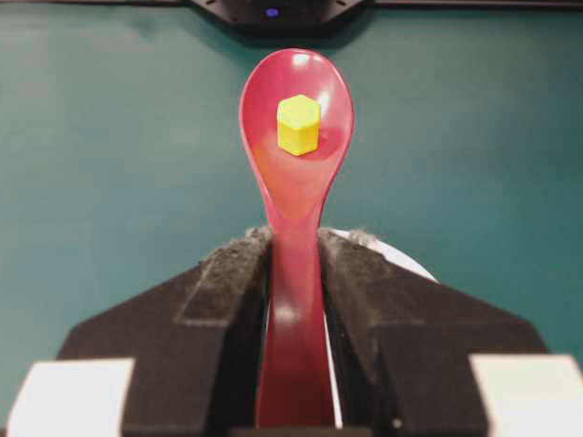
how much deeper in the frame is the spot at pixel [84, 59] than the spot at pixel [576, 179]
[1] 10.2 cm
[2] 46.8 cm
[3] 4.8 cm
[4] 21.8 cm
1

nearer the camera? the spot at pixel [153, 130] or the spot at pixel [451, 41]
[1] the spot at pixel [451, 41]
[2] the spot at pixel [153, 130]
2

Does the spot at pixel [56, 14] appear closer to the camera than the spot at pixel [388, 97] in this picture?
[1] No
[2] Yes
1

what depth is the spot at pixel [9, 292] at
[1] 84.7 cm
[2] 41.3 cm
2

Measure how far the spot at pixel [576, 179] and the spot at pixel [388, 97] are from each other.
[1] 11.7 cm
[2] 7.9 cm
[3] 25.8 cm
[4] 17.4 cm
4

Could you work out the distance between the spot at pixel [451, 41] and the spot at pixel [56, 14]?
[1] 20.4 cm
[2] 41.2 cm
2

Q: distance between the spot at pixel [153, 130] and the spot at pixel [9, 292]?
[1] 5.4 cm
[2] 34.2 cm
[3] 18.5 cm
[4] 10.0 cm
3

